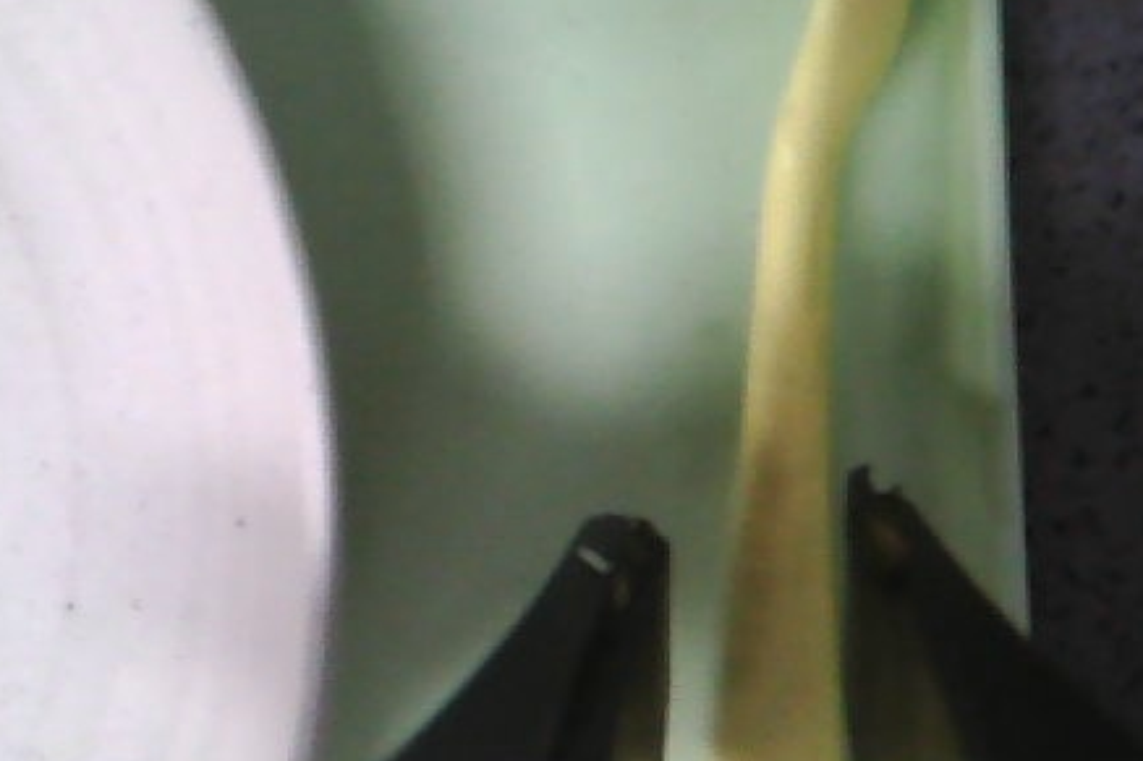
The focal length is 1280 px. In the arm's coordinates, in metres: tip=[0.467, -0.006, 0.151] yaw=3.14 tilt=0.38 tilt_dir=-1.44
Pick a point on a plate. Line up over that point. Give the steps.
Plate: pixel (116, 545)
Where the gripper would land: (768, 554)
Error right in the image ≈ -0.075 m
Error up in the image ≈ 0.001 m
Image right, in the arm's axes = (cos(yaw), sin(yaw)) = (cos(3.14), sin(3.14)) = (-1.000, 0.002)
Image up, in the arm's axes = (-sin(yaw), cos(yaw)) = (-0.002, -1.000)
Move = error right × image right + error up × image up = -0.075 × (-1.000, 0.002) + 0.001 × (-0.002, -1.000) = (0.075, -0.001) m
Goal = tip + move = (0.467, -0.006) + (0.075, -0.001) = (0.542, -0.007) m
Length of the move = √(0.075² + (-0.001)²) = 0.075 m
Already lined up (within 0.02 m)? 0.075 ≥ 0.02, so no
